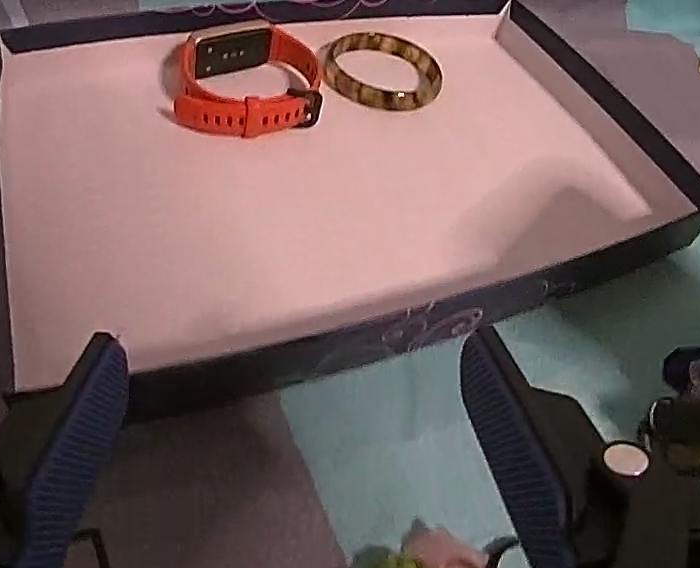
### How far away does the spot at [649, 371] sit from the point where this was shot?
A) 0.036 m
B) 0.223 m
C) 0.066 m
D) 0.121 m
B)

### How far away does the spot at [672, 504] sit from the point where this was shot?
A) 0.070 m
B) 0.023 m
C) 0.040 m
A)

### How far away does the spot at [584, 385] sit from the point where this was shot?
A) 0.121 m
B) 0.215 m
B)

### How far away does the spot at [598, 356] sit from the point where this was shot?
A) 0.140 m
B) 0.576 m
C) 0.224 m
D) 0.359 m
C)

